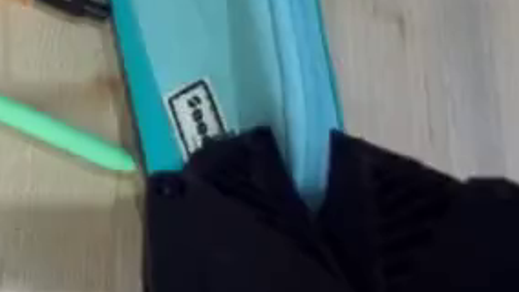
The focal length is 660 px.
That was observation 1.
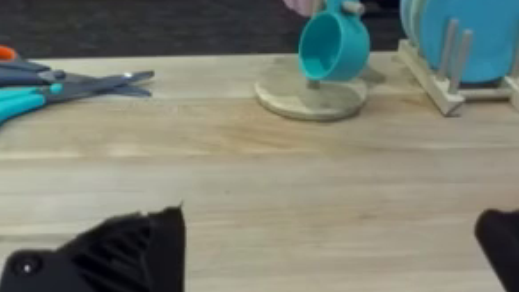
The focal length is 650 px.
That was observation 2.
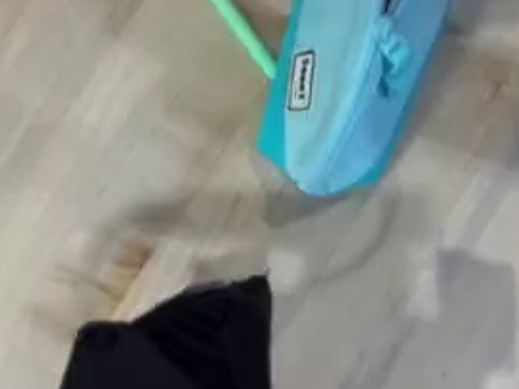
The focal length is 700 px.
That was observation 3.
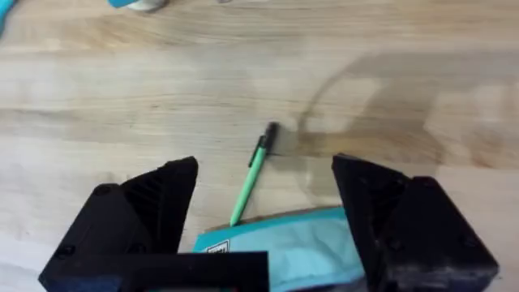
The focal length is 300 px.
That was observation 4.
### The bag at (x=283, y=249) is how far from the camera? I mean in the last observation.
It's 0.30 metres away.

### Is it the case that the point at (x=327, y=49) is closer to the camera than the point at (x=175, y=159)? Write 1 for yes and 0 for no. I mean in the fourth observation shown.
1

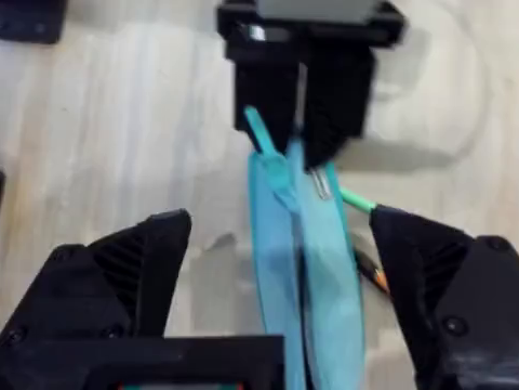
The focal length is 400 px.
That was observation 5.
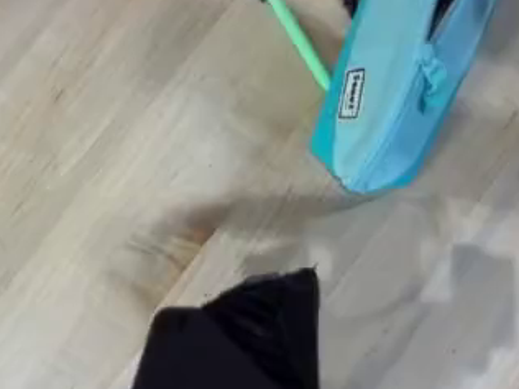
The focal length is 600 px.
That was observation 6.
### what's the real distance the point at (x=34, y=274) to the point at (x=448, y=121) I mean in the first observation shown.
0.18 metres or so.

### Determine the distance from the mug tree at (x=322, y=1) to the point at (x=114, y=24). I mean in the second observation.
It comes to 2.46 metres.

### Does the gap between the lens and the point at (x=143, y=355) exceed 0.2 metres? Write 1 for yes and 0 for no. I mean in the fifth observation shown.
0

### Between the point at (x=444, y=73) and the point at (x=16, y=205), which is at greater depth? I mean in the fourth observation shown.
The point at (x=16, y=205) is deeper.

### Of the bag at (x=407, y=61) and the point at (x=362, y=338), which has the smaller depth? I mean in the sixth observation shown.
The bag at (x=407, y=61) is closest.

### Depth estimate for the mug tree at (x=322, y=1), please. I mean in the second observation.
Around 0.55 metres.

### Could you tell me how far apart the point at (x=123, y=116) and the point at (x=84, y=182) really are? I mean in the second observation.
They're about 0.10 metres apart.

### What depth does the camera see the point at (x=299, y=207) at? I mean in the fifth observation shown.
The depth is 0.28 metres.

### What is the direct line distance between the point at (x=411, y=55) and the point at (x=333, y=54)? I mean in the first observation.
It comes to 0.03 metres.

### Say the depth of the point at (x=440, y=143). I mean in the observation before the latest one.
About 0.36 metres from the camera.

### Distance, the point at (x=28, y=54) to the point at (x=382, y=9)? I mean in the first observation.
0.15 metres

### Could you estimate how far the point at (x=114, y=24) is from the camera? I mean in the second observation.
Somewhere near 2.86 metres.

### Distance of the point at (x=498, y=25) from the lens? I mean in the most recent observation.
It's roughly 0.43 metres from the lens.

